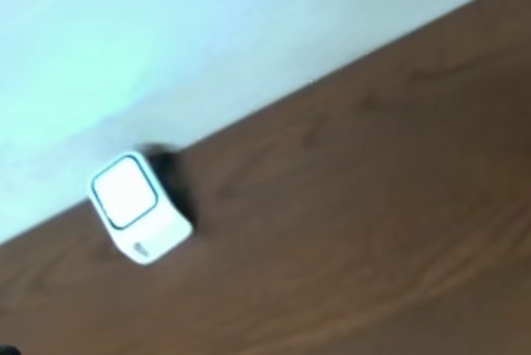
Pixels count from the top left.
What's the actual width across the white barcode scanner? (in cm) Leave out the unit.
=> 8.6
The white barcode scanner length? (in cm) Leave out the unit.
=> 13.6
